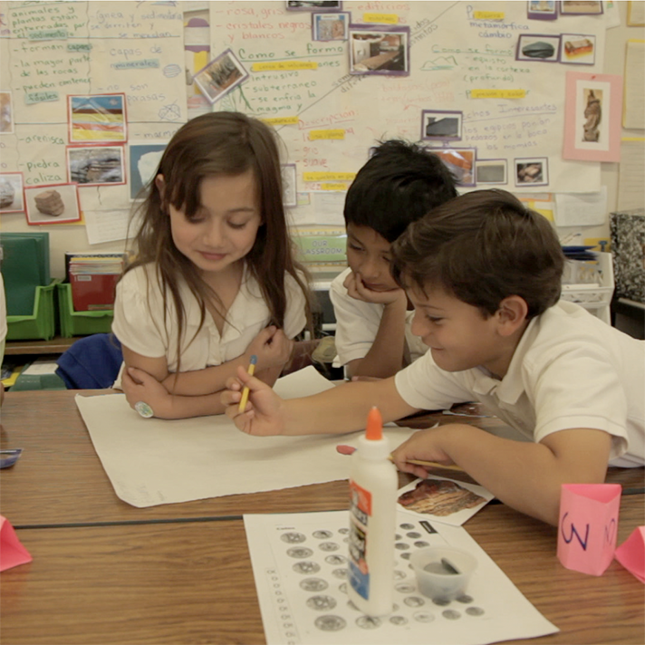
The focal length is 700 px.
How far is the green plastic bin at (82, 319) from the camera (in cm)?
244.7
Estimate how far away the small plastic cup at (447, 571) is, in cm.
64.0
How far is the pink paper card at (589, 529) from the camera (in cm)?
69.4
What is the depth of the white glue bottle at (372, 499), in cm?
55.9
